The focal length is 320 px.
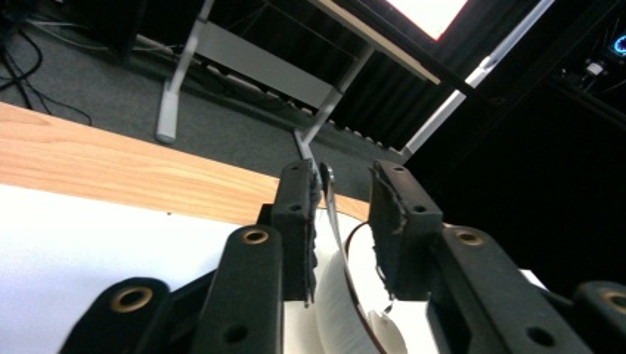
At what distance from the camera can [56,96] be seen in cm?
110.6

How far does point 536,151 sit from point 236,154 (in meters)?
1.22

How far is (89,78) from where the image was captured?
4.171ft

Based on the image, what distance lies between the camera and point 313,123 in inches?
70.48

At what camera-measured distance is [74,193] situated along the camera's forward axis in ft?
0.67

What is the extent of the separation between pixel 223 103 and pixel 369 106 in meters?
1.13

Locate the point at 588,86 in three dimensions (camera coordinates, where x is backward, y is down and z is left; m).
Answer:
(-1.183, -0.340, -1.025)

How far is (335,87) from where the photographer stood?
66.53 inches

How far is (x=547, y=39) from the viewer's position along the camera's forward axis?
1.20 metres

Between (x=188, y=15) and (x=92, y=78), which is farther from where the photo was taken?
(x=188, y=15)

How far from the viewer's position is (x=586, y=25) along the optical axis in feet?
3.68

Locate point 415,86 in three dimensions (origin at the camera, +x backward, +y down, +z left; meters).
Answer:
(-2.395, -0.684, -0.768)

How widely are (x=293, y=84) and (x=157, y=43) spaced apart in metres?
0.73

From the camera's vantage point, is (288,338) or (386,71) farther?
(386,71)

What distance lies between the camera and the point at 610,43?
1159 mm

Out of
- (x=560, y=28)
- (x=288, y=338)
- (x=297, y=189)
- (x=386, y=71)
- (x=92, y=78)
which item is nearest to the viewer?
(x=297, y=189)

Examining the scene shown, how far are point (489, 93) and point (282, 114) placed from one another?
1.20 m

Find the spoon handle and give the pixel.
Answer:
[329, 199]
